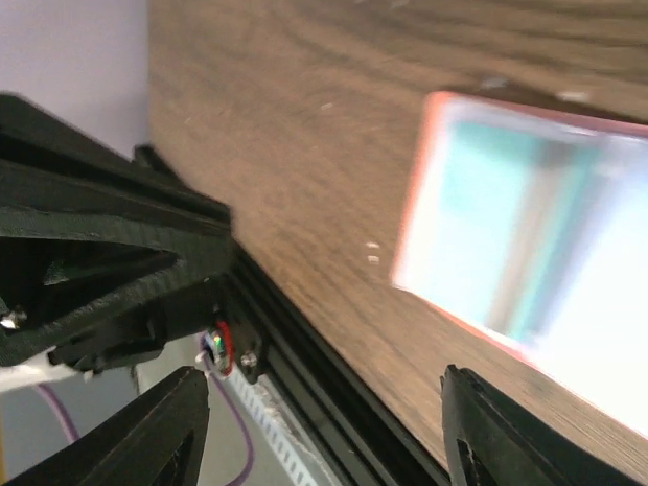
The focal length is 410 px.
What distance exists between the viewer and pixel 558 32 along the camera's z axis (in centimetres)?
15.2

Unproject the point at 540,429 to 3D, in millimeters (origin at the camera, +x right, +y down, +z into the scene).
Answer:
(35, 30, 65)

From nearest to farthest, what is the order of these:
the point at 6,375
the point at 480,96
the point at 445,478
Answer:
the point at 480,96, the point at 445,478, the point at 6,375

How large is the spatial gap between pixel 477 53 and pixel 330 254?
0.495 ft

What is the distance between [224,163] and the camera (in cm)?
38.3

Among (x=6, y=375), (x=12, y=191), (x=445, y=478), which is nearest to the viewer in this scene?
(x=12, y=191)

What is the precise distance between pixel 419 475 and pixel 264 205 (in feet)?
0.733

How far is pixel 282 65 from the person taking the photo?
0.940 feet

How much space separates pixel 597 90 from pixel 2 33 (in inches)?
22.75

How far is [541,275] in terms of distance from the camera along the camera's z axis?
0.162m

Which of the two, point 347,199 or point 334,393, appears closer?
point 347,199

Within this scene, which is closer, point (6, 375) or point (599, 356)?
point (599, 356)

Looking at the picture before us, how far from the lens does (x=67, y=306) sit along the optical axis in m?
0.123

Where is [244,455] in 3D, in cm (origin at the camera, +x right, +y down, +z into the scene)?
(-8.9, 23.7, 45.1)

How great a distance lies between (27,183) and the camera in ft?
0.326

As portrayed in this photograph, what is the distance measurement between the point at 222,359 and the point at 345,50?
32.2cm

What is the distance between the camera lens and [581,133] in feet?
0.473

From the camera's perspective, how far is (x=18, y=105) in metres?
0.116

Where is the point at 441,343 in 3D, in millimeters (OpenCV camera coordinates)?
(63, 54, 219)

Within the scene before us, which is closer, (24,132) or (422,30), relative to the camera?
(24,132)

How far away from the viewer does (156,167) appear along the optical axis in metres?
0.539

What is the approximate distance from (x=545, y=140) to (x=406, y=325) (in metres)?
0.126

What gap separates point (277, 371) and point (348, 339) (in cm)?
11.6
